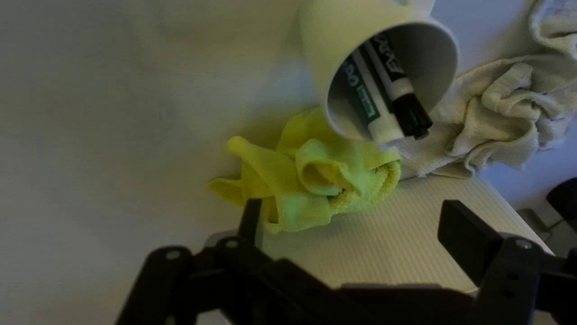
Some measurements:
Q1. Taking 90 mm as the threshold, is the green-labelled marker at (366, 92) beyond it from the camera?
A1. Yes

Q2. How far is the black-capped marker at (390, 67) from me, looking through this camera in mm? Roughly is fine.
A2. 211 mm

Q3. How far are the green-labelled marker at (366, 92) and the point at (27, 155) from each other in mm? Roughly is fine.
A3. 308 mm

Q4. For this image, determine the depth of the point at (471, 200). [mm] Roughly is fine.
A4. 410 mm

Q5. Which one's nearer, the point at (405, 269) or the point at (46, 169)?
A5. The point at (46, 169)

